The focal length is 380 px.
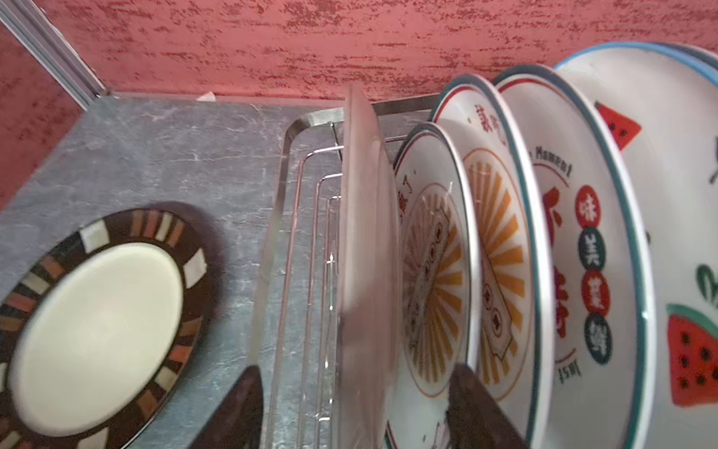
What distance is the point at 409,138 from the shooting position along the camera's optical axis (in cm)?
24.6

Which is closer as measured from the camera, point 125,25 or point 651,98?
point 651,98

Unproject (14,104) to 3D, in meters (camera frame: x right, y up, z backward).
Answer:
(-0.493, 0.161, -0.513)

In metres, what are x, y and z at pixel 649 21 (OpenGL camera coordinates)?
(0.252, 0.166, -0.317)

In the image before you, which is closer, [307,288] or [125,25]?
[307,288]

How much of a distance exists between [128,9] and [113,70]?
14.4 cm

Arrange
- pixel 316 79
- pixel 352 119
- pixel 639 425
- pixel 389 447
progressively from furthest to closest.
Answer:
pixel 316 79
pixel 389 447
pixel 352 119
pixel 639 425

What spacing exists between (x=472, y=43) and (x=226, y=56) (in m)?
0.31

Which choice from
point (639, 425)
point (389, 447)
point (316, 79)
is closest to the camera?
point (639, 425)

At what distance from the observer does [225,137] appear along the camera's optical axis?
1.550 ft

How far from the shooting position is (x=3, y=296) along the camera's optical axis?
0.41 meters

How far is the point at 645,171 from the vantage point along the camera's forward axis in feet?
0.56

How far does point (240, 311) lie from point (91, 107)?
44.2cm

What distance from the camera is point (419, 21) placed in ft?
1.21

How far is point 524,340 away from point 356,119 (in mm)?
95

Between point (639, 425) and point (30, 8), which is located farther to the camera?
point (30, 8)

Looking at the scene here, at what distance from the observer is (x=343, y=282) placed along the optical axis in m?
0.12

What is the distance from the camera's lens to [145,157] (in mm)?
480

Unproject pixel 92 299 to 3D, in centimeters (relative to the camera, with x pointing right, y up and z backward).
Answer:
(-25.6, -6.5, -36.9)

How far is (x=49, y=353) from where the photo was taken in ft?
1.14

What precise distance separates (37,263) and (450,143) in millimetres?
427

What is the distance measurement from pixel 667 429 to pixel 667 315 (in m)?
0.04

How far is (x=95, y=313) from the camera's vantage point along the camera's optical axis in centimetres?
36.0
